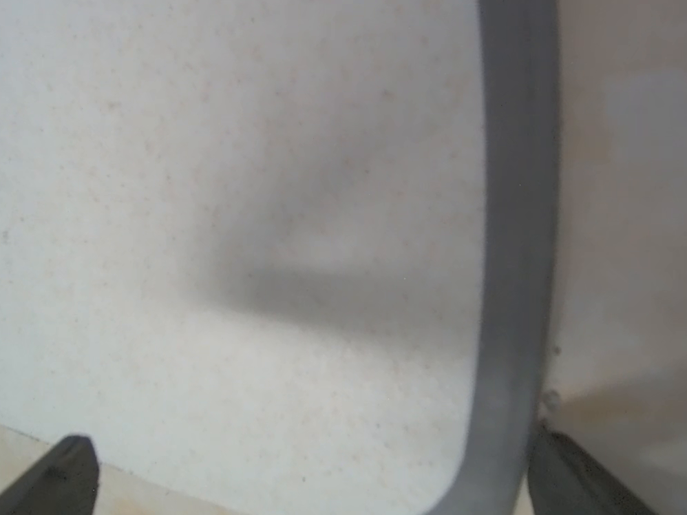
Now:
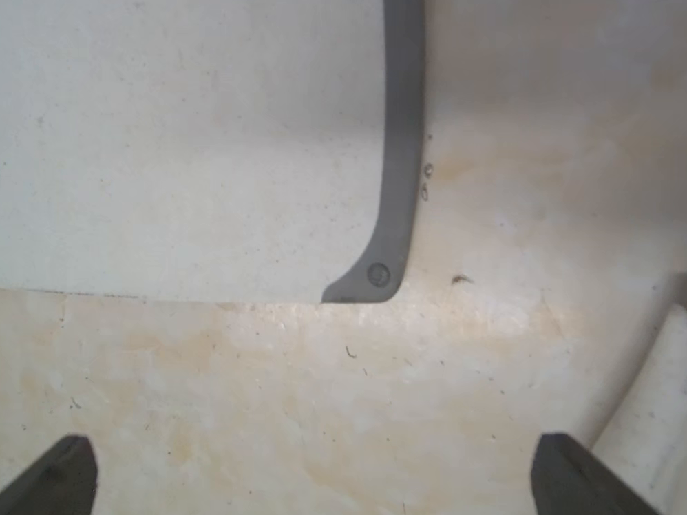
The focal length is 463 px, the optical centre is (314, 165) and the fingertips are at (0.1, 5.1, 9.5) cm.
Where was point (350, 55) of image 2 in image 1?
[422, 213]
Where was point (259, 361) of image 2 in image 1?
out of view
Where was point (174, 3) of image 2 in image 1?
[159, 107]
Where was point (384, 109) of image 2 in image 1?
[480, 307]
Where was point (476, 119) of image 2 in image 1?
[641, 337]
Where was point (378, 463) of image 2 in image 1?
out of view
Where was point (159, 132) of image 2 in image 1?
[143, 275]
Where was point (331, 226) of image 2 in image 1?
[385, 454]
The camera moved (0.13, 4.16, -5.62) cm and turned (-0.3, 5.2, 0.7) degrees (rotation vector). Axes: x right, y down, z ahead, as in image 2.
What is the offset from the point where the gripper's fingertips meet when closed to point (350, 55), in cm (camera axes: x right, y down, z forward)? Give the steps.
Same point in image 1: (422, 213)
Lens distortion: small
Without the rotation = (422, 213) rotated by (0.3, -5.2, -0.7) degrees = (379, 209)
Parallax in y = 209 - 55 = 154 px
Pixels from centre = 209 - 165 = 44 px
Depth = (focal length × move down - pixels from centre × move ahead) / parallax = (463 × 4.16 - 44 × (-5.62)) / 154 = (1926.08 - (-247.28)) / 154 = 2173.36 / 154 = 14.1 cm
Right of the camera ≈ 1.1 cm
Down from the camera ≈ -3.2 cm
Offset = (right, down, depth) - fingertips = (1.1, -3.2, 14.1) - (0.1, 5.1, 9.5) = (1.0, -8.3, 4.6) cm
Would the fingertips close on that exact spot? no
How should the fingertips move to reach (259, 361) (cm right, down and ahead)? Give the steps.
Same point in image 1: out of view, so can't triangulate
Estimated depth ≈ 19.6 cm
Right of the camera ≈ -2.3 cm
Down from the camera ≈ 7.7 cm
Offset = (right, down, depth) - fingertips = (-2.3, 7.7, 19.6) - (0.1, 5.1, 9.5) = (-2.4, 2.6, 10.1) cm
Would the fingertips close on that exact spot? no
